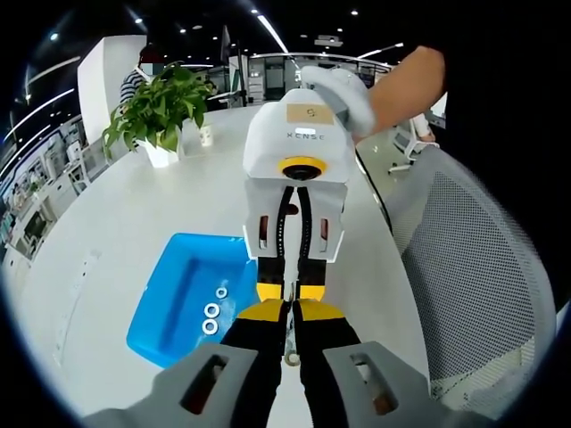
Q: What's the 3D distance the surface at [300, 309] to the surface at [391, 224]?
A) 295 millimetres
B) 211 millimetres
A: A)
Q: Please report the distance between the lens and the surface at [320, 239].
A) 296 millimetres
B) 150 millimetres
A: B)
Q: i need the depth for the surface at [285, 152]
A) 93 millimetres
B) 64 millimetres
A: A)
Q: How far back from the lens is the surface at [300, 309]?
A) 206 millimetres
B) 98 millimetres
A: B)
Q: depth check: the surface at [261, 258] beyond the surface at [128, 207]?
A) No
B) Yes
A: A)
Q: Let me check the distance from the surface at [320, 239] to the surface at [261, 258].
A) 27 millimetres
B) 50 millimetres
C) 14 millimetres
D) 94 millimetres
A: B)
